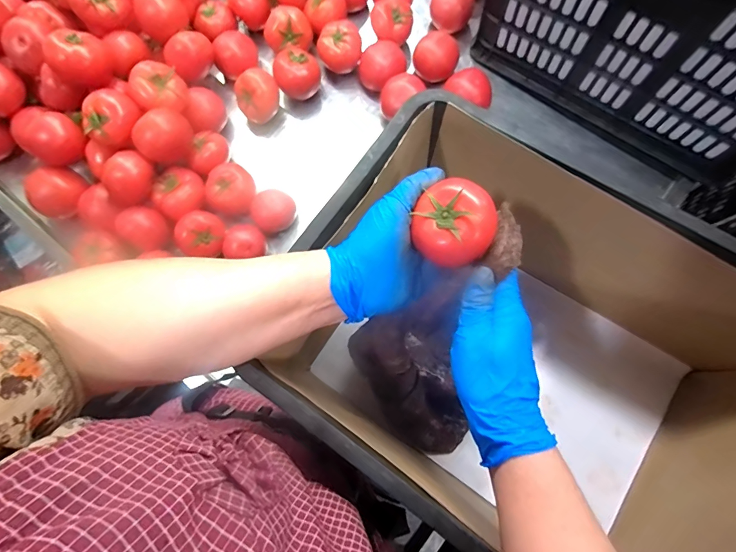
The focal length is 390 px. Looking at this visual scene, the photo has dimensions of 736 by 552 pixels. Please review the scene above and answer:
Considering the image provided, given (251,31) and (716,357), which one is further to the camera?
(251,31)

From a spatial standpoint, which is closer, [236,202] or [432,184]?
[432,184]

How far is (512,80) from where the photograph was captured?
689 millimetres

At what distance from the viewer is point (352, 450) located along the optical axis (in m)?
0.308

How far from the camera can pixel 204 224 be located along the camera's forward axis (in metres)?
0.576

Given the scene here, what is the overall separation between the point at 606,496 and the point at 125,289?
0.581 metres

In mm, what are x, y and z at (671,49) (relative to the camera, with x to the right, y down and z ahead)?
(389, -289, 504)

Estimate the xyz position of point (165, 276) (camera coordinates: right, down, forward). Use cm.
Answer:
(-14.5, 0.1, 28.1)

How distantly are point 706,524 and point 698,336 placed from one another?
18.9cm

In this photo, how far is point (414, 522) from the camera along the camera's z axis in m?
0.532

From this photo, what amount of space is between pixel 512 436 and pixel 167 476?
8.44 inches

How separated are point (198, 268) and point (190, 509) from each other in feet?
0.514

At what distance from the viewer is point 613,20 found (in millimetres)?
518

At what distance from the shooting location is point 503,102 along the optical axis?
26.64 inches

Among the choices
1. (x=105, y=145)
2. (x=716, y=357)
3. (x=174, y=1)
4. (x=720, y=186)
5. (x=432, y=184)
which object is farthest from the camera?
(x=720, y=186)

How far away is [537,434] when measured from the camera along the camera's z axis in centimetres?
27.0

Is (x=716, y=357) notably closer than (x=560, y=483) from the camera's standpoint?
No

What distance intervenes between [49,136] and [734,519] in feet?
3.037

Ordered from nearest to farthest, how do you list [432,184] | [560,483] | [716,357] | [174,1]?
[560,483] < [432,184] < [716,357] < [174,1]

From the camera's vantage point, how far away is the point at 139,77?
568 millimetres

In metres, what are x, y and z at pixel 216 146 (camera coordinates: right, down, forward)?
(-0.235, -0.201, 0.614)

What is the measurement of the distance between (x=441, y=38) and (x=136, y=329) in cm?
62.7

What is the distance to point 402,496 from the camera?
11.82 inches
